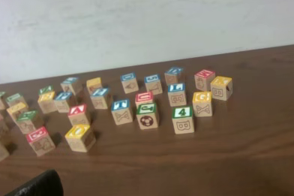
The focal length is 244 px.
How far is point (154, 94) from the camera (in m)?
0.490
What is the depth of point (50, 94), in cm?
49.5
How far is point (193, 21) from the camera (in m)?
0.573
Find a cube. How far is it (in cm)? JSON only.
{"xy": [78, 113], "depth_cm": 41.8}
